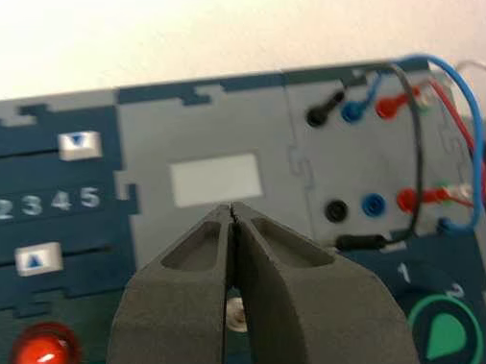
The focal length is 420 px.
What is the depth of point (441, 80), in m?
0.262
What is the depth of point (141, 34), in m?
0.339
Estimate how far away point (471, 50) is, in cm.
37.1
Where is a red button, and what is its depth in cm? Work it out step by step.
Location: (47, 348)
Opposite edges: (13, 350), (79, 350)
Apparent size = 79 - 13 = 66 px
Actual size ≈ 3.0 cm
Distance = focal length × actual size / apparent size = 420 × 3.0 / 66 = 19.1 cm
